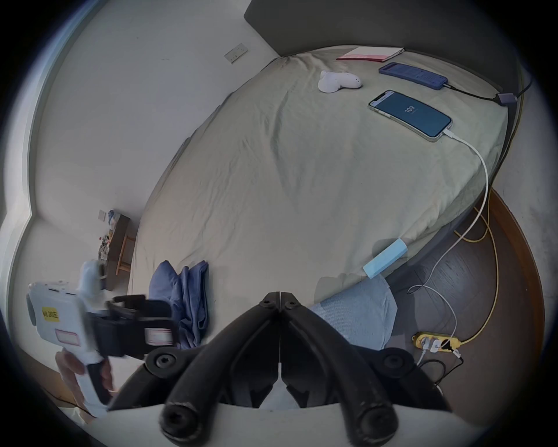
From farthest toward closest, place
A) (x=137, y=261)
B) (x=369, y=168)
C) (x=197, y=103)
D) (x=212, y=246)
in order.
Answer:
(x=197, y=103)
(x=137, y=261)
(x=212, y=246)
(x=369, y=168)

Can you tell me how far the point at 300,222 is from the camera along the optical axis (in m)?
0.227

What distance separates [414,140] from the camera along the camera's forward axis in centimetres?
16.2

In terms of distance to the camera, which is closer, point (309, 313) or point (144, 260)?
point (309, 313)

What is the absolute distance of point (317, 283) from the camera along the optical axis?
180 millimetres

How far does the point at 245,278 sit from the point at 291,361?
0.597 feet

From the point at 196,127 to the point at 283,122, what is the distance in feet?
4.090

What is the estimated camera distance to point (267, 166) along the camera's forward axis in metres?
0.325

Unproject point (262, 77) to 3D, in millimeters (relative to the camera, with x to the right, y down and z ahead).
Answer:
(-105, -919, 772)

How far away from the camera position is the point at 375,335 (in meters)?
0.139

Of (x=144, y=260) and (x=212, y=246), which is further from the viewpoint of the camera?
(x=144, y=260)

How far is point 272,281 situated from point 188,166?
2.528 feet

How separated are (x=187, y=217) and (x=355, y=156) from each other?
1.612 feet

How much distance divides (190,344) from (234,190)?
1.102 feet

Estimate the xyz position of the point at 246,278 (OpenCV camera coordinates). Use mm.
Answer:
(-50, 84, 243)

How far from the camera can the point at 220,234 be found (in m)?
0.327

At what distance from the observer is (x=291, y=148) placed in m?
0.304

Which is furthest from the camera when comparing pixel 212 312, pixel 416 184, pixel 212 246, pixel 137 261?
pixel 137 261

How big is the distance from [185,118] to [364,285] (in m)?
1.599

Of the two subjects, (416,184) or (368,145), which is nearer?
(416,184)

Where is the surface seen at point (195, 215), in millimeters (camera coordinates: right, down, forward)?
(-243, -25, 440)

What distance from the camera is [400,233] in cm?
14.5

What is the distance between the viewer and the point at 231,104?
0.817m
